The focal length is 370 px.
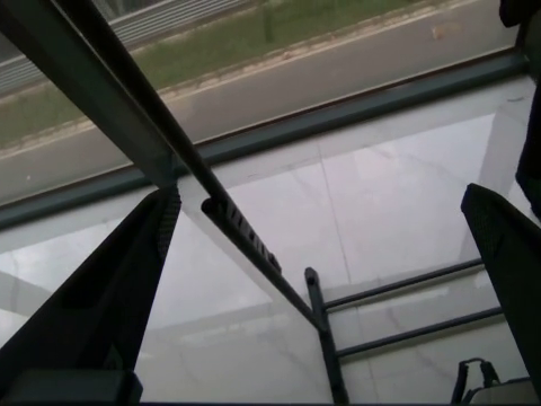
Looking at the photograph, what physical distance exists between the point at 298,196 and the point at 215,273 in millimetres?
417

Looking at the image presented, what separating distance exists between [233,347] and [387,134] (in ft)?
3.183

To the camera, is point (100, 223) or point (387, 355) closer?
point (387, 355)

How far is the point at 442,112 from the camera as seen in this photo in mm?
1427

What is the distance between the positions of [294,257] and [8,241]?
131.4 centimetres

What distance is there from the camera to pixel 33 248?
5.376ft

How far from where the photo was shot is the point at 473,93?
1.442 m

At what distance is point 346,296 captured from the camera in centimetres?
118.6

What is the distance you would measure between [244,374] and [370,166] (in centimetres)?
85.4

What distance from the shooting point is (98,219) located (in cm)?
161.7

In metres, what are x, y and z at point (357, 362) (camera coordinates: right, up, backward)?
(0.260, -0.474, -1.079)

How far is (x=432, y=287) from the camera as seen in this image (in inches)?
44.27

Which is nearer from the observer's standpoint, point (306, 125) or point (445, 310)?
point (445, 310)

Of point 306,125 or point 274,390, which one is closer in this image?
point 274,390

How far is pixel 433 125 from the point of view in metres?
1.405

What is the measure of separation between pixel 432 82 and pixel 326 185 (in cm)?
61.2

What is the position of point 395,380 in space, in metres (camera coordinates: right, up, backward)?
(0.357, -0.508, -1.031)

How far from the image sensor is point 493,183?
1.216m

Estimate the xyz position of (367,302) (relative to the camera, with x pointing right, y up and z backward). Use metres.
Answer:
(0.312, -0.318, -1.158)

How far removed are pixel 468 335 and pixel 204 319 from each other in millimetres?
830

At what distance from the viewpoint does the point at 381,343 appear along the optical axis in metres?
1.073
